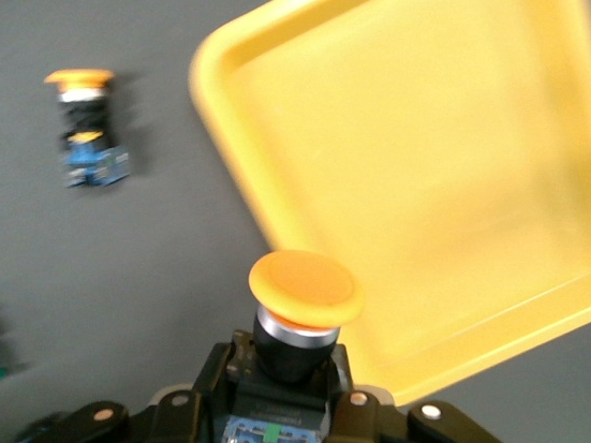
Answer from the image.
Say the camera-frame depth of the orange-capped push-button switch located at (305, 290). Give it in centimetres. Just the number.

13.3

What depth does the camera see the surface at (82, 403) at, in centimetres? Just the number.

37.5

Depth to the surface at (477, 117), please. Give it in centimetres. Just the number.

32.3

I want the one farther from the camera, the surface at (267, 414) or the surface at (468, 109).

surface at (468, 109)

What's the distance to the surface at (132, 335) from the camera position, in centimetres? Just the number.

35.9

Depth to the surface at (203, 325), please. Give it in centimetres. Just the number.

36.0

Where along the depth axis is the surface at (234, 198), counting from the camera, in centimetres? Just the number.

33.1

